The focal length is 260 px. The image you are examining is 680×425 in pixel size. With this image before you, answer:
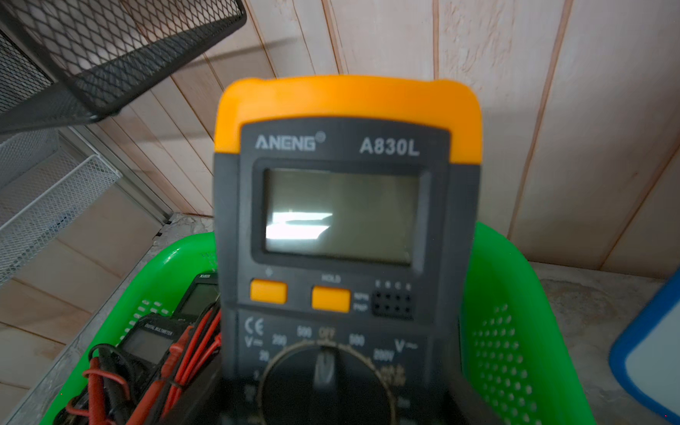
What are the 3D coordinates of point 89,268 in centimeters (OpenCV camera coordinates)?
(-44.8, 9.4, 44.1)

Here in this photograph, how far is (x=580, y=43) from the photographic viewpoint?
0.17 metres

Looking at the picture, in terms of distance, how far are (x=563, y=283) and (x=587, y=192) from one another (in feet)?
0.26

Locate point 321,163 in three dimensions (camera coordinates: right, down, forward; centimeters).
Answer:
(-0.5, -1.1, 6.5)

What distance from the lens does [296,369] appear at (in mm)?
69

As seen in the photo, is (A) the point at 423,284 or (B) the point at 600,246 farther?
(B) the point at 600,246

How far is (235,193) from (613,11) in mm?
228

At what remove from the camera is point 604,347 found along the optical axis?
0.689 ft

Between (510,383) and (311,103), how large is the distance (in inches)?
7.62

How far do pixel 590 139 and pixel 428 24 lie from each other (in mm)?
145

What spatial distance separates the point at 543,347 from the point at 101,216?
0.63 metres

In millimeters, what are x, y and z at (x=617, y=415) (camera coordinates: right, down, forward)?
(193, 131, 187)

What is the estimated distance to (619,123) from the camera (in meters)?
0.19

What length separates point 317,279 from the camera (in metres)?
0.07

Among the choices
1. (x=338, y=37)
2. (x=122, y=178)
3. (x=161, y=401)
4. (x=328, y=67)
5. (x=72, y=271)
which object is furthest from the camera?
(x=122, y=178)

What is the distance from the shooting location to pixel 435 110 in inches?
2.45

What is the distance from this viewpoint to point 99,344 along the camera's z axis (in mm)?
190

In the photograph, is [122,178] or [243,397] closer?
[243,397]

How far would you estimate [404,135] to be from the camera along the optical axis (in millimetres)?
63

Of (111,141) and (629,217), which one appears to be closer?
(629,217)

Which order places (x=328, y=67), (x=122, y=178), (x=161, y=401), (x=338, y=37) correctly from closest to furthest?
(x=161, y=401) < (x=338, y=37) < (x=328, y=67) < (x=122, y=178)

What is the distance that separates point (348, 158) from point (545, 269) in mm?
283

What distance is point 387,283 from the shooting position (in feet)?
0.22
